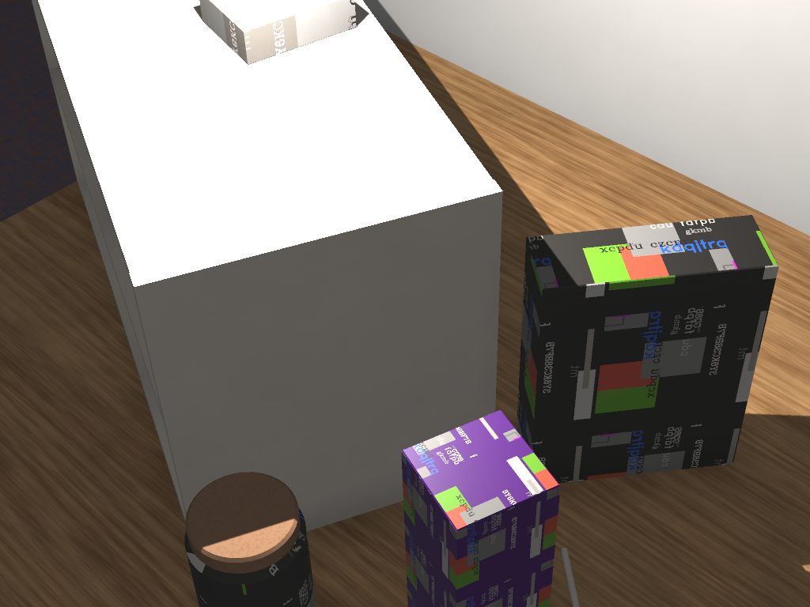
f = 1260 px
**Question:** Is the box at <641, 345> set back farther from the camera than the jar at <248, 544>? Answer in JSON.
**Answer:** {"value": true}

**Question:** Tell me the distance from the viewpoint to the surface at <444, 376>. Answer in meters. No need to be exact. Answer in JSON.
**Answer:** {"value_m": 0.90}

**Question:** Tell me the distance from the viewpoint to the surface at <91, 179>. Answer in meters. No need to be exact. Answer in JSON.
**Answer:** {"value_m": 1.05}

